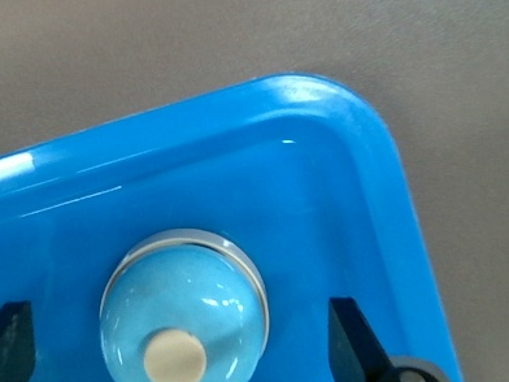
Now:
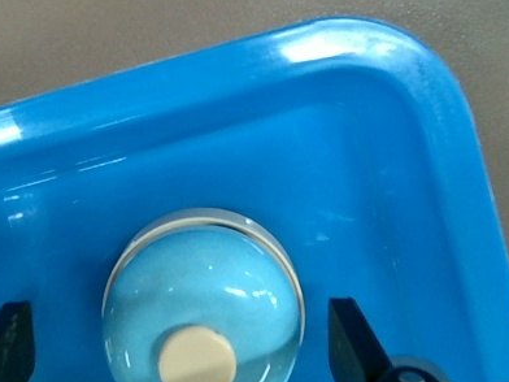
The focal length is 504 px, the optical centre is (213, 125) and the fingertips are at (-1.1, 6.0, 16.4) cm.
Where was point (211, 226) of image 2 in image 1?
[189, 245]
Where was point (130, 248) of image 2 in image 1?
[123, 264]
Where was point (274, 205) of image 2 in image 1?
[243, 225]
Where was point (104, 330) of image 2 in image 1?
[101, 331]
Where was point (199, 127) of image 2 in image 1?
[179, 161]
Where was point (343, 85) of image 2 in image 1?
[295, 126]
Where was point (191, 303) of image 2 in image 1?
[171, 310]
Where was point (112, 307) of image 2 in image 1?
[107, 313]
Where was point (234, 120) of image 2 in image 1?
[208, 153]
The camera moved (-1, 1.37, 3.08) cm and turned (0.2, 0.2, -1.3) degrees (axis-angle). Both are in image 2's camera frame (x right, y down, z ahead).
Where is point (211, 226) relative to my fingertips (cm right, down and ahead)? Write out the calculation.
Match in image 1: (189, 245)
Lens distortion: small
Without the rotation = (189, 245) rotated by (-0.2, -0.2, 1.3) degrees = (184, 246)
Shift in x = 184 - 211 = -27 px
Pixels from centre = 184 - 213 = -29 px
Depth = (focal length * move right - pixels from centre * move ahead) / shift = (504 * (-1) - (-29) * 3.08) / (-27) = (-504 - (-89.32)) / (-27) = -414.68 / (-27) = 15.4 cm
Right of the camera = (x - centre x) * depth / focal length = (211 - 213) * 15.4 / 504 = -0.1 cm
Down from the camera = (y - centre y) * depth / focal length = (226 - 125) * 15.4 / 504 = 3.1 cm
From the fingertips = (right, down, depth) - fingertips = (-0.1, 3.1, 15.4) - (-1.1, 6.0, 16.4) = (1.0, -2.9, -1.0) cm
Is that point where the fingertips would close? no
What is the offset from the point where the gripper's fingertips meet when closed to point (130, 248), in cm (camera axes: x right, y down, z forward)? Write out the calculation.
Match in image 1: (123, 264)
Lens distortion: small
Without the rotation = (123, 264) rotated by (-0.2, -0.2, 1.3) degrees = (118, 264)
Shift in y = 264 - 248 = 16 px
Pixels from centre = 264 - 125 = 139 px
Depth = (focal length * move down - pixels from centre * move ahead) / shift = (504 * 1.37 - 139 * 3.08) / 16 = (690.48 - 428.12) / 16 = 262.36 / 16 = 16.4 cm
Right of the camera = (x - centre x) * depth / focal length = (130 - 213) * 16.4 / 504 = -2.7 cm
Down from the camera = (y - centre y) * depth / focal length = (248 - 125) * 16.4 / 504 = 4.0 cm
From the fingertips = (right, down, depth) - fingertips = (-2.7, 4.0, 16.4) - (-1.1, 6.0, 16.4) = (-1.6, -2.0, 0.0) cm
Is that point where the fingertips would close? no
